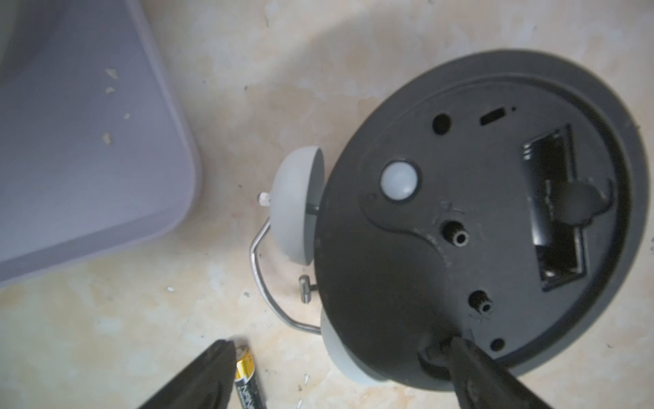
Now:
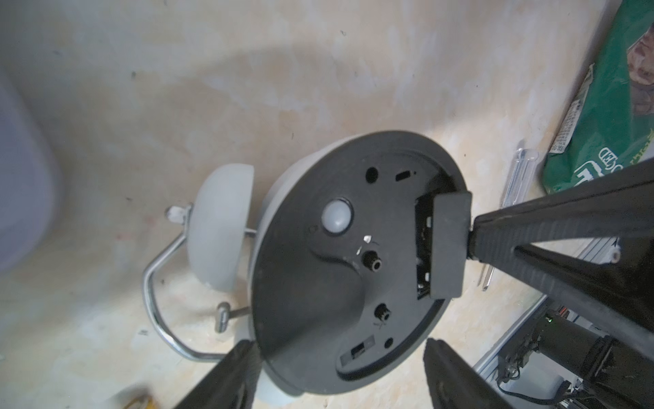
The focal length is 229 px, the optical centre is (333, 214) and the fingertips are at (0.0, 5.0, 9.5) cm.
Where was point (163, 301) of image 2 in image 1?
[264, 270]
